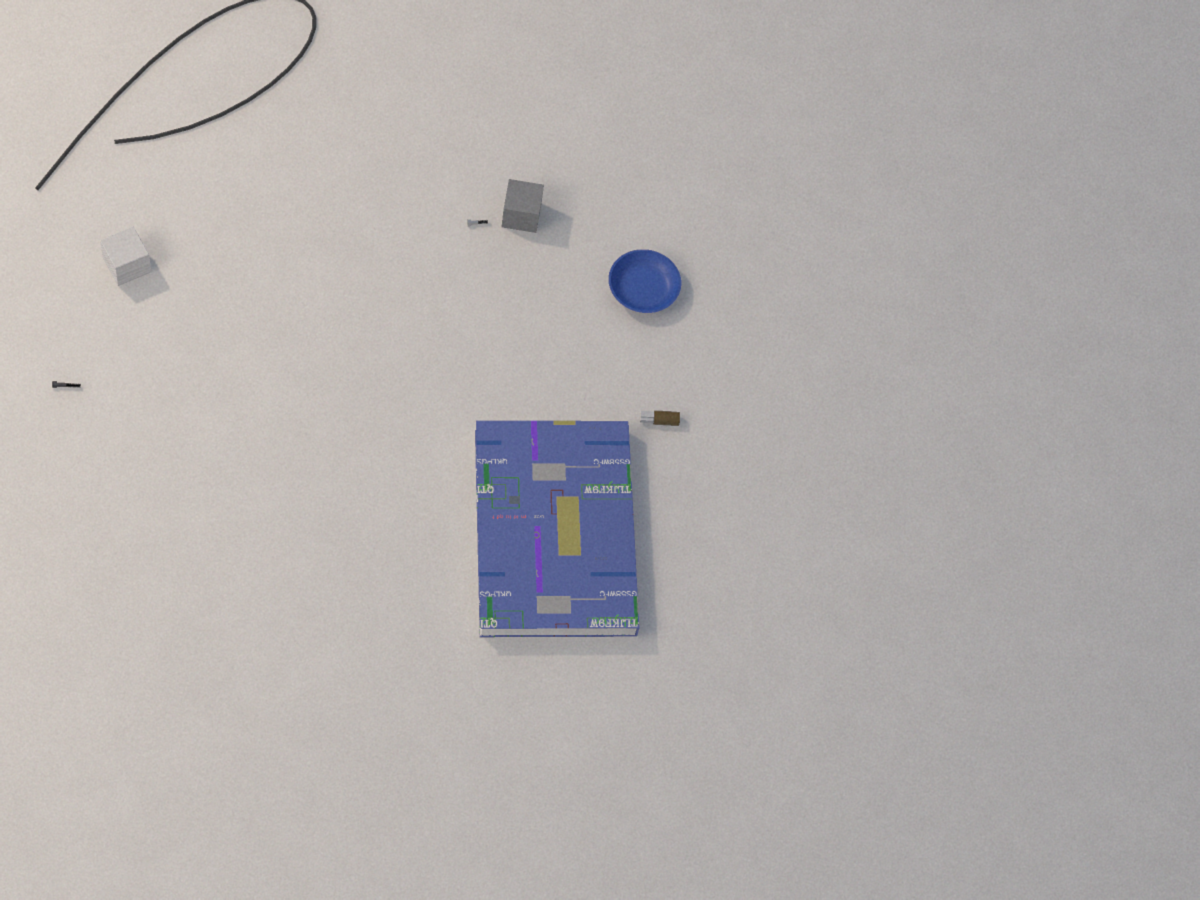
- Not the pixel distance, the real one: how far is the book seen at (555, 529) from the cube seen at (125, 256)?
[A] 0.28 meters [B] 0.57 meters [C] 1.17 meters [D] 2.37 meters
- B
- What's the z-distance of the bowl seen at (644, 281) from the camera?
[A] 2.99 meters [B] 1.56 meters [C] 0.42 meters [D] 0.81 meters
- A
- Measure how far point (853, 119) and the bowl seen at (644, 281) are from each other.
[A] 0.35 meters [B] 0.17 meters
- A
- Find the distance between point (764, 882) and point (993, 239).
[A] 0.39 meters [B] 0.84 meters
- B
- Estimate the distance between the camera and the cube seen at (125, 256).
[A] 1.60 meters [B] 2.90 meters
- B
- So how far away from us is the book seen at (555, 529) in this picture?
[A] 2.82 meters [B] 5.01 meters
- A
